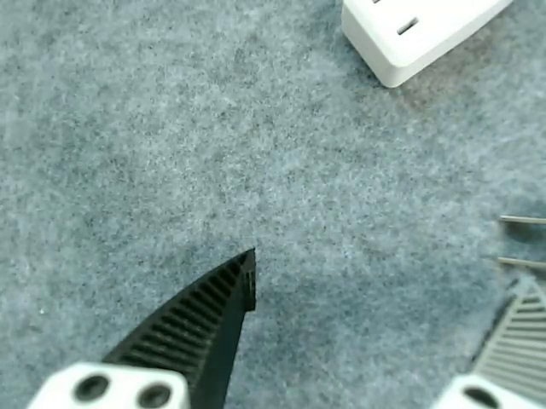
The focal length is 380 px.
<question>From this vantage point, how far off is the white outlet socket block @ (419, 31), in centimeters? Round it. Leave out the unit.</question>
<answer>11</answer>
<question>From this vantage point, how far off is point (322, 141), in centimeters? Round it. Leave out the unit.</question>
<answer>13</answer>
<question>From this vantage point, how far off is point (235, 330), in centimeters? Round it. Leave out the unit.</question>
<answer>11</answer>
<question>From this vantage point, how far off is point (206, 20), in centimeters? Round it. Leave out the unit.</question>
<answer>14</answer>
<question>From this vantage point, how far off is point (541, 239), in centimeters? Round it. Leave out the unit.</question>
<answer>12</answer>
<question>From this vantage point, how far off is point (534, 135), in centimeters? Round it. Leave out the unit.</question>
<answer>12</answer>
